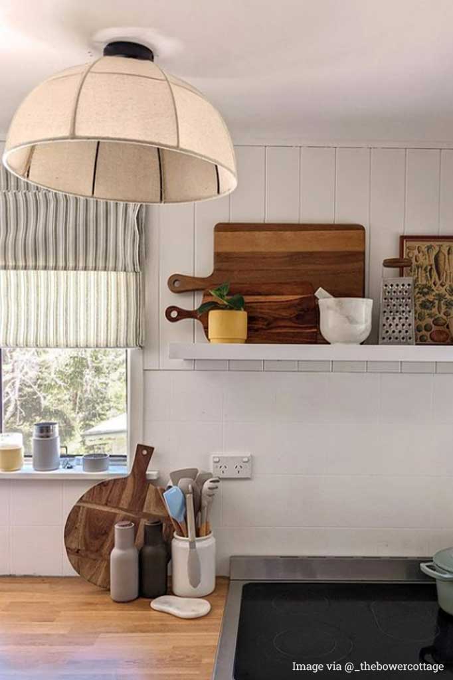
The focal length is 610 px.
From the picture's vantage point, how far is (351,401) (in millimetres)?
1903

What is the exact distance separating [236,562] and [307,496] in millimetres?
298

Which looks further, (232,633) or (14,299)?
(14,299)

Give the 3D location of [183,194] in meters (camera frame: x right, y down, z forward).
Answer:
(-0.09, -0.29, 1.21)

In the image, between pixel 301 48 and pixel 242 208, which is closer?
pixel 301 48

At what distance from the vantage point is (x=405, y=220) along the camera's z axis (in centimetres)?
190

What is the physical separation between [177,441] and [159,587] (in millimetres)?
428

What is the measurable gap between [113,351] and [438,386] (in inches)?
41.2

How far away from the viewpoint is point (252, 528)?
191 centimetres

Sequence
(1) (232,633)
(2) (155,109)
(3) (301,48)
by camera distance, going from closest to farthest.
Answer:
(2) (155,109) < (3) (301,48) < (1) (232,633)

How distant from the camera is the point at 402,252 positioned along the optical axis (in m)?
1.89

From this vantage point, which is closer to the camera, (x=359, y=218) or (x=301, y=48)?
(x=301, y=48)

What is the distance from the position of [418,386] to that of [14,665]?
1.34 m

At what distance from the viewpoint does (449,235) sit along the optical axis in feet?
6.21

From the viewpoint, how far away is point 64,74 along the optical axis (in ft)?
3.10

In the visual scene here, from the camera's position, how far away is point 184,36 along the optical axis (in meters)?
1.18

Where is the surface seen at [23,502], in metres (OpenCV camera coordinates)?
(-0.64, 0.51, 1.92)

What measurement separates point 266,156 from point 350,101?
382mm

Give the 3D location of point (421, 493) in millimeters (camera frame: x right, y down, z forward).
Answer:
(610, 479, 1900)

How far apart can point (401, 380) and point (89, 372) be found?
100 cm

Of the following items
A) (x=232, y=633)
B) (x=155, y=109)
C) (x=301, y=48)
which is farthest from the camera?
(x=232, y=633)

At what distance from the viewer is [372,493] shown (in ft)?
6.24

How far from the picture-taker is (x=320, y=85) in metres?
1.46
